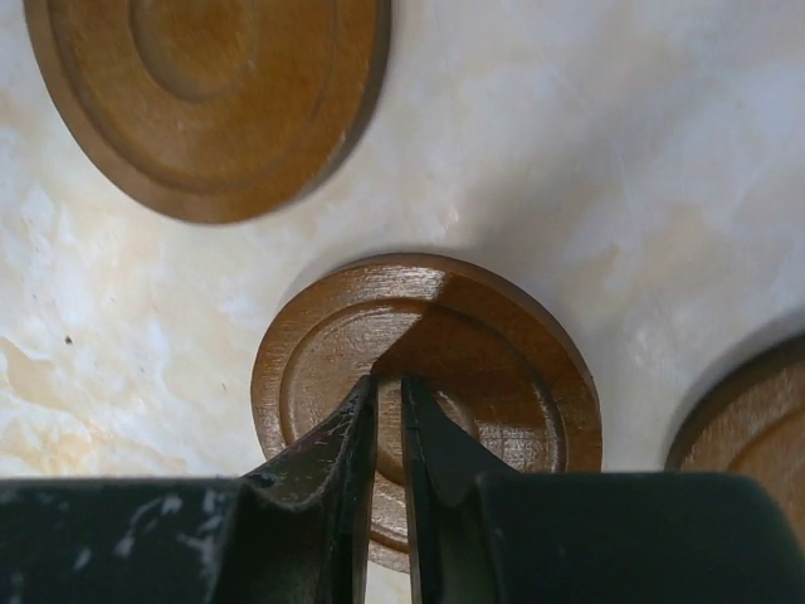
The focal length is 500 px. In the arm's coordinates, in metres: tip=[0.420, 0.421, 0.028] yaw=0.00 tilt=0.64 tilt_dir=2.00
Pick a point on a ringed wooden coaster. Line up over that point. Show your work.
Ringed wooden coaster: at (745, 428)
Where the gripper would land: (390, 372)
Offset right in the image ≈ 0.092 m
Offset up in the image ≈ 0.002 m
Image right, in the arm's axes = (cos(yaw), sin(yaw)) = (cos(0.00), sin(0.00)) = (1.000, 0.000)
Image up, in the arm's axes = (-sin(yaw), cos(yaw)) = (0.000, 1.000)
Move = offset right × image right + offset up × image up = 0.092 × (1.000, 0.000) + 0.002 × (0.000, 1.000) = (0.092, 0.002) m
Goal = tip + move = (0.420, 0.421) + (0.092, 0.002) = (0.512, 0.423) m
Distance to move = √(0.092² + 0.002²) = 0.092 m
Already lined up (within 0.02 m)? 0.092 ≥ 0.02, so no
